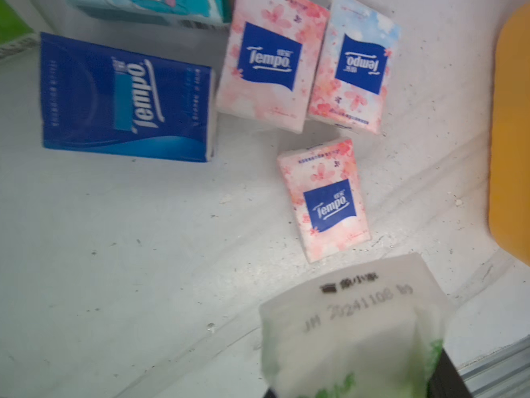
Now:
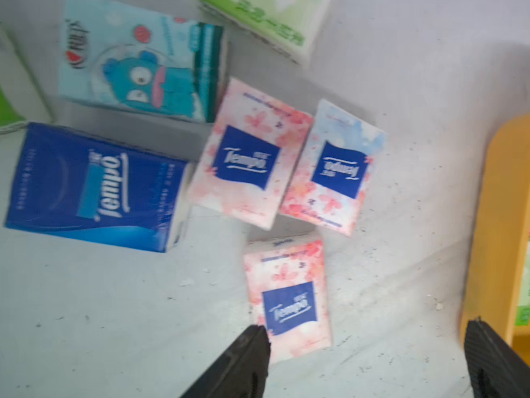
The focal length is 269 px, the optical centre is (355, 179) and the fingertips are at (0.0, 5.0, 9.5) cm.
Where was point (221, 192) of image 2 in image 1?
[251, 95]
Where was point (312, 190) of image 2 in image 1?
[338, 88]
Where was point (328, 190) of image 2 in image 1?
[352, 87]
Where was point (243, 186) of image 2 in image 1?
[271, 86]
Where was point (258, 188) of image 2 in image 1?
[286, 88]
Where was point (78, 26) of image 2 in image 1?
out of view
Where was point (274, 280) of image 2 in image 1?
[313, 180]
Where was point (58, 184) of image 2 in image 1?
[88, 96]
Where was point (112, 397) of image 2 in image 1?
[177, 311]
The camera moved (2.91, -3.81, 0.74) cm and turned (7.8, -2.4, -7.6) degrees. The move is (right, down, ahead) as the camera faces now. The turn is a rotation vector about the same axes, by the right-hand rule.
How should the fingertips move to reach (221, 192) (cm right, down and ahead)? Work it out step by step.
Same point in image 1: (251, 95)
Lens distortion: small, but non-square pixels can throw off triangulation
Depth ≈ 15.5 cm
Right of the camera = (x - centre x) × depth / focal length = (221 - 355) × 15.5 / 269 = -7.7 cm
Down from the camera = (y - centre y) × depth / focal length = (192 - 179) × 15.5 / 269 = 0.7 cm
From the fingertips = (right, down, depth) - fingertips = (-7.7, 0.7, 15.5) - (0.0, 5.0, 9.5) = (-7.7, -4.3, 6.0) cm
Would the fingertips close on that exact spot? no
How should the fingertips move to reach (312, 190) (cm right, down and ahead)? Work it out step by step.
Same point in image 1: (338, 88)
Lens distortion: small, but non-square pixels can throw off triangulation
Depth ≈ 16.7 cm
Right of the camera = (x - centre x) × depth / focal length = (312 - 355) × 16.7 / 269 = -2.7 cm
Down from the camera = (y - centre y) × depth / focal length = (190 - 179) × 16.7 / 269 = 0.7 cm
From the fingertips = (right, down, depth) - fingertips = (-2.7, 0.7, 16.7) - (0.0, 5.0, 9.5) = (-2.7, -4.3, 7.2) cm
Would the fingertips close on that exact spot? no
